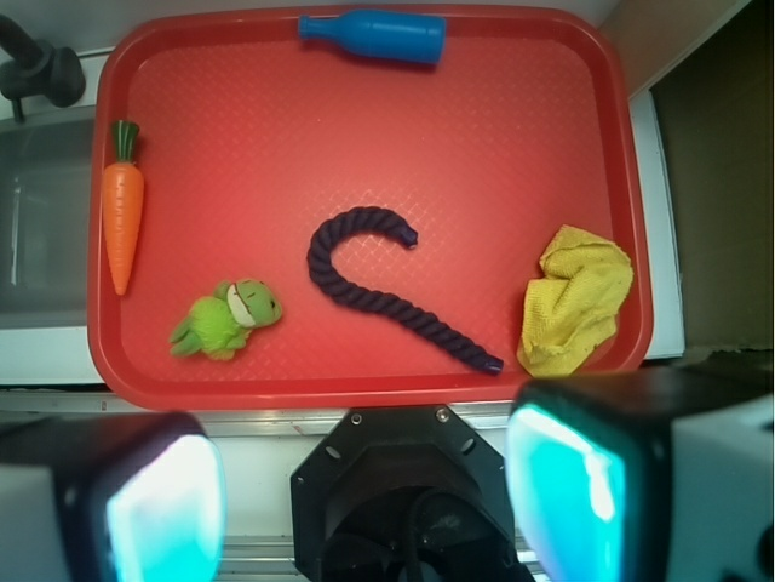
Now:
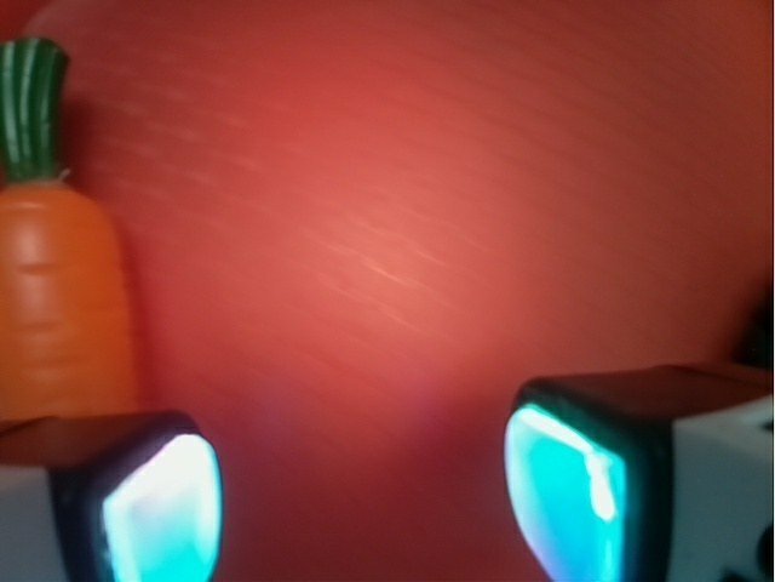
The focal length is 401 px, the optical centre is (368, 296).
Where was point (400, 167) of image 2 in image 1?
[238, 147]
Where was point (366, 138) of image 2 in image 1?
[230, 135]
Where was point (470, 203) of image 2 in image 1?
[257, 165]
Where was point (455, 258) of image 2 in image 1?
[246, 183]
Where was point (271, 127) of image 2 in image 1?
[201, 124]
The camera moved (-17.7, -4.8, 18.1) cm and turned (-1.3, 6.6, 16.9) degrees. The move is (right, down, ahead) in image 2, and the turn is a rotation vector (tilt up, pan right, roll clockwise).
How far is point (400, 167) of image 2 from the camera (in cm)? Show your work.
Same point in image 1: (238, 147)
Lens distortion: small
With the camera's turn undone = (238, 147) rotated by (1.3, -6.6, -16.9) degrees = (142, 183)
Parallax in x = 142 − 400 = -258 px
Pixels from centre = 142 − 368 = -226 px
Depth = (focal length × move right − pixels from centre × move ahead) ÷ parallax = (401 × (-17.7) − (-226) × 18.1) ÷ (-258) = (-7097.7 − (-4090.6)) ÷ (-258) = -3007.1 ÷ (-258) = 11.7 cm
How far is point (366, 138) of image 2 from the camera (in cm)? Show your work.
Same point in image 1: (230, 135)
Lens distortion: small
With the camera's turn undone = (230, 135) rotated by (1.3, -6.6, -16.9) degrees = (129, 173)
Parallax in x = 129 − 366 = -237 px
Pixels from centre = 129 − 368 = -239 px
Depth = (focal length × move right − pixels from centre × move ahead) ÷ parallax = (401 × (-17.7) − (-239) × 18.1) ÷ (-237) = (-7097.7 − (-4325.9)) ÷ (-237) = -2771.8 ÷ (-237) = 11.7 cm
